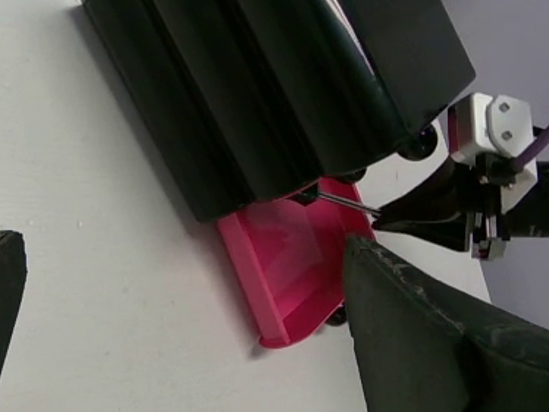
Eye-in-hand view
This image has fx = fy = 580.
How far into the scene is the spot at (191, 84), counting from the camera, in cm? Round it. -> 39 cm
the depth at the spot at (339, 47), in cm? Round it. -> 32 cm
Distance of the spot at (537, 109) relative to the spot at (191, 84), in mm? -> 613 mm
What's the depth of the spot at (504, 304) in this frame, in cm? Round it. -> 86 cm
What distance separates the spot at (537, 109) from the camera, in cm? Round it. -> 84 cm
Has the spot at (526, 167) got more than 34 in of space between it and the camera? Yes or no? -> no
